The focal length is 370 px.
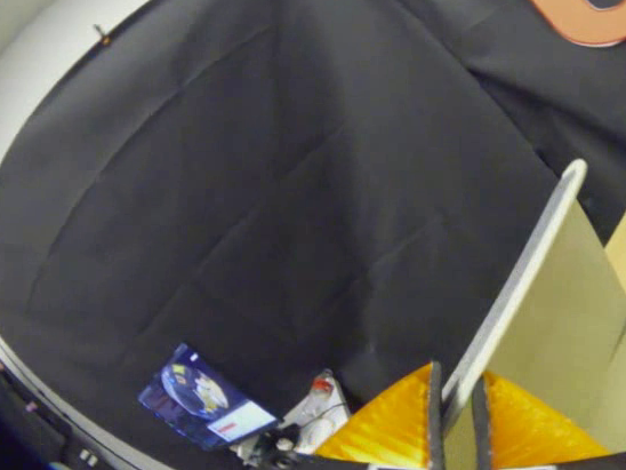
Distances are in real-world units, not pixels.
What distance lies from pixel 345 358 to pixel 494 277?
545 millimetres

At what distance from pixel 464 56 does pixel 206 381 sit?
1.209 m

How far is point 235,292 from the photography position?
1.056 meters

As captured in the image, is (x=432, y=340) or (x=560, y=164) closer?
(x=560, y=164)

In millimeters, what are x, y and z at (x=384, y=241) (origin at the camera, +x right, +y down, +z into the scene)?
(198, 21, 1010)

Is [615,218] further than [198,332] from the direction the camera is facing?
No

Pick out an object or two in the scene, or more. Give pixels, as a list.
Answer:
- box lid (530, 267)

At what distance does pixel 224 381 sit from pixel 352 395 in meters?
0.430

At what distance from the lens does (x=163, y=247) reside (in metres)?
1.030

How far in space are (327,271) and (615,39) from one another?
981mm

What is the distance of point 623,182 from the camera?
67.3 cm

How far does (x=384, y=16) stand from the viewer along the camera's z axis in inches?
34.18

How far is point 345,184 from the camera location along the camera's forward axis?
1.004 metres

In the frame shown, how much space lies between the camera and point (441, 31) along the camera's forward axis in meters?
0.837

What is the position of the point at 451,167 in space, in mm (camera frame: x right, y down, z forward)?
(362, -206, 911)

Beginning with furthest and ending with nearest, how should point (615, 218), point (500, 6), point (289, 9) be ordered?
point (289, 9) > point (615, 218) > point (500, 6)

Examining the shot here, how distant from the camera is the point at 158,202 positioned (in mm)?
1014

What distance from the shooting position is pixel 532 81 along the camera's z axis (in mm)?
700
